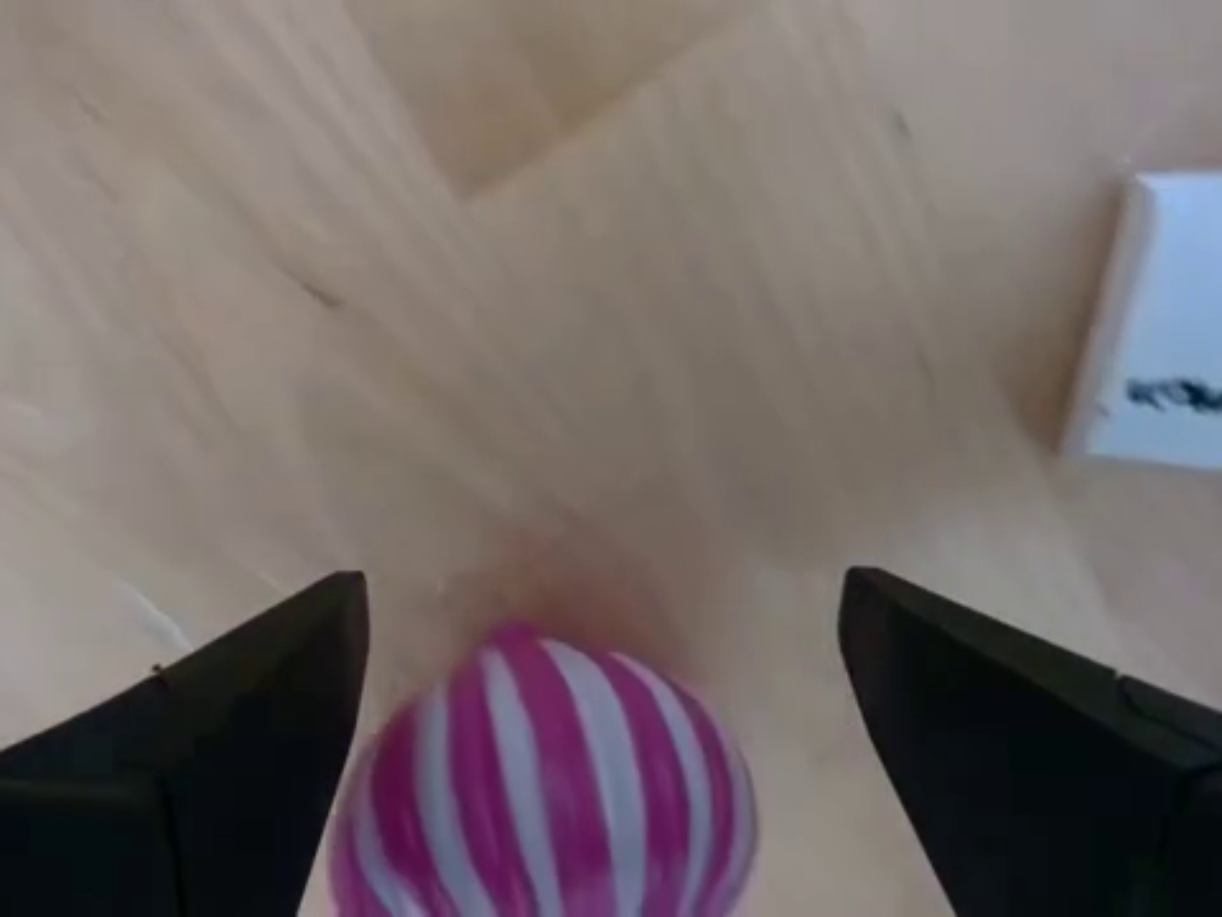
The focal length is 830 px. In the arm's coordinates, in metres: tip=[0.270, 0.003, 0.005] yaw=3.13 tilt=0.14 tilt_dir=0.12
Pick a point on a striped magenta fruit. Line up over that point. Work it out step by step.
Striped magenta fruit: at (551, 801)
Where the gripper would land: (609, 542)
Gap right in the picture ~ -0.004 m
Gap up in the picture ~ -0.014 m
Picture right, in the arm's axes = (cos(yaw), sin(yaw)) = (cos(3.13), sin(3.13)) = (-1.000, 0.012)
Picture up, in the arm's axes = (-sin(yaw), cos(yaw)) = (-0.012, -1.000)
Move = gap right * picture right + gap up * picture up = -0.004 * (-1.000, 0.012) + (-0.014) * (-0.012, -1.000) = (0.004, 0.014) m
Goal = tip + move = (0.270, 0.003) + (0.004, 0.014) = (0.274, 0.017) m
Length of the move = sqrt(0.004**2 + 0.014**2) = 0.015 m
Lined up to begin with (within 0.02 m)? 0.015 < 0.02, so yes
